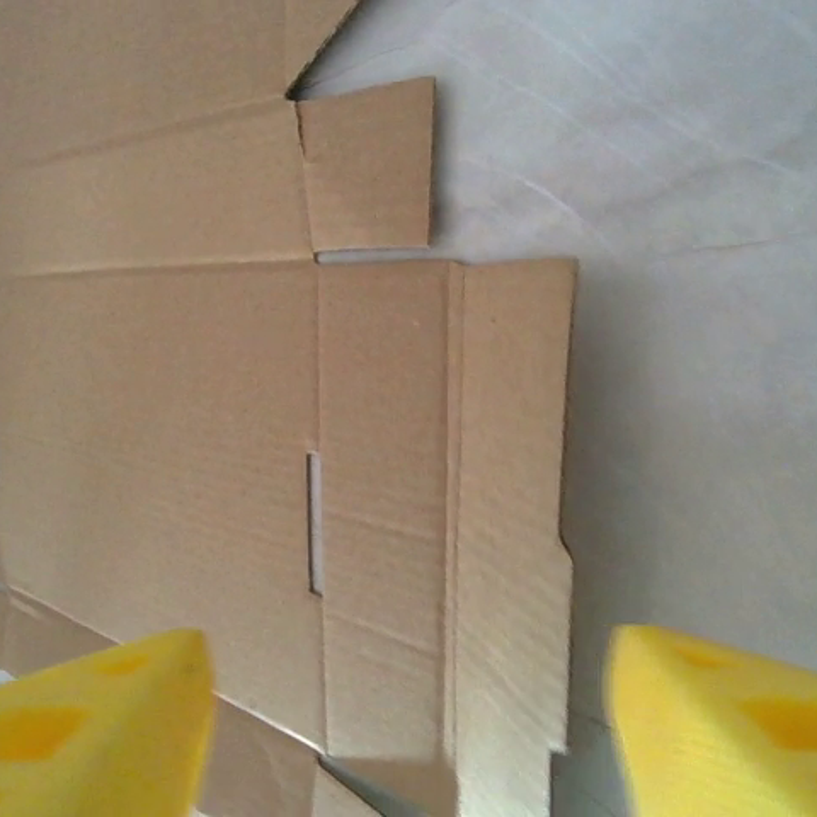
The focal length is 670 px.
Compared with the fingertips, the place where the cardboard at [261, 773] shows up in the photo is lower.
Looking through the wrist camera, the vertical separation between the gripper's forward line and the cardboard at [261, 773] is 12 centimeters down.
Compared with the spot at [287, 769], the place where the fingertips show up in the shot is higher.
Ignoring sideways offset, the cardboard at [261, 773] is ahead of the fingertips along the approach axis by 7 centimeters.
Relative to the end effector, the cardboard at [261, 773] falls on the left.
